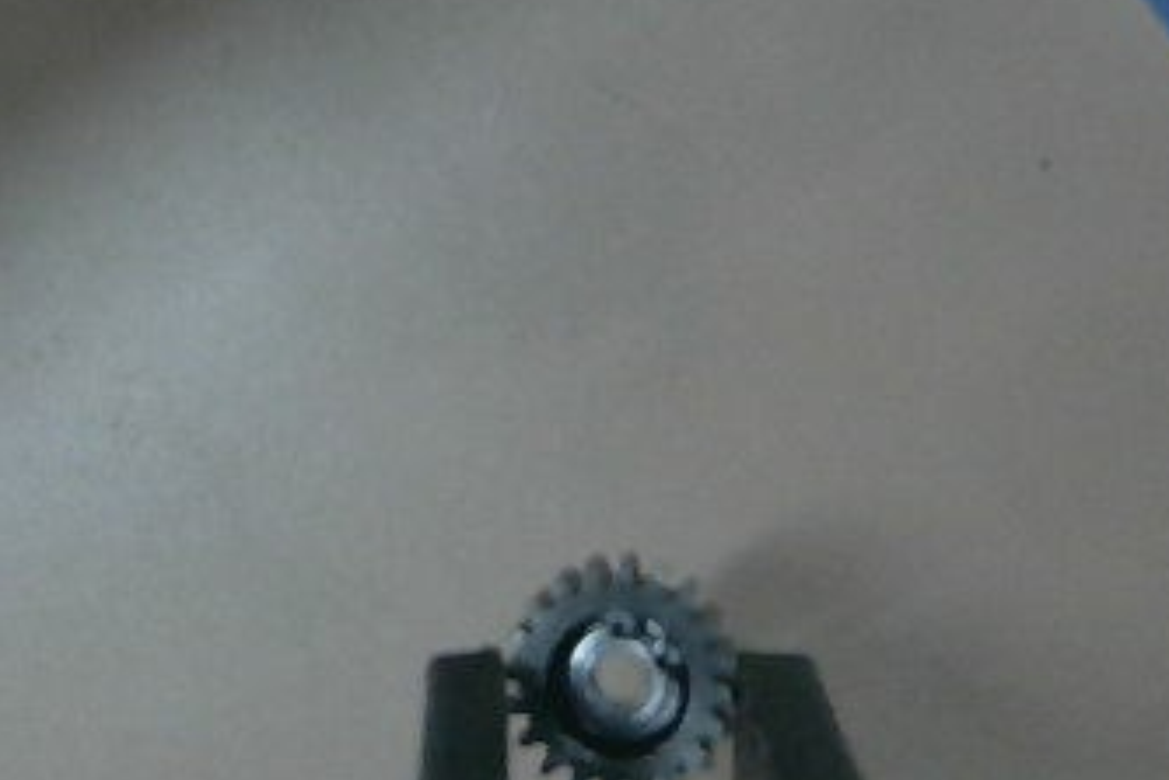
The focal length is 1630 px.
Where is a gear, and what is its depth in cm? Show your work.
Pixel: (621, 662)
Edges: (509, 678), (733, 678)
Apparent size = 733 - 509 = 224 px
True size ≈ 2.2 cm
Depth = focal length · true size / apparent size = 1630 · 2.2 / 224 = 16.0 cm
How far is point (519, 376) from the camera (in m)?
0.197
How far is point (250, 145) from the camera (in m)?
0.202
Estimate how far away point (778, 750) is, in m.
0.137
